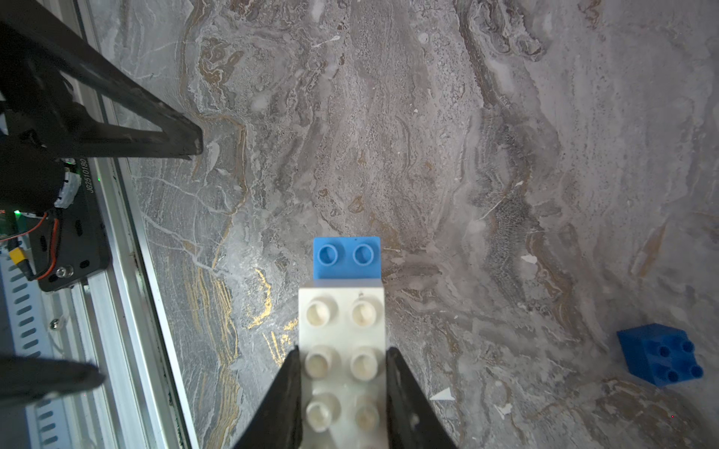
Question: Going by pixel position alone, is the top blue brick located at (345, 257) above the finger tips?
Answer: Yes.

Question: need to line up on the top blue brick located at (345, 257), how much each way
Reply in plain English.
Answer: 0.1 centimetres left and 2.7 centimetres up.

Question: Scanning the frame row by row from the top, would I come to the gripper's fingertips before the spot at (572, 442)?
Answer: Yes.

